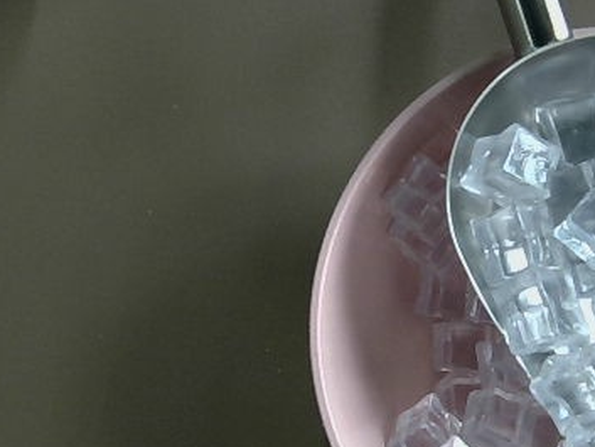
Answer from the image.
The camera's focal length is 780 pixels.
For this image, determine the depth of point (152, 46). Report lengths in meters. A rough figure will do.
0.39 m
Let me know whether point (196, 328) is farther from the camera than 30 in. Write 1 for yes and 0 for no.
0
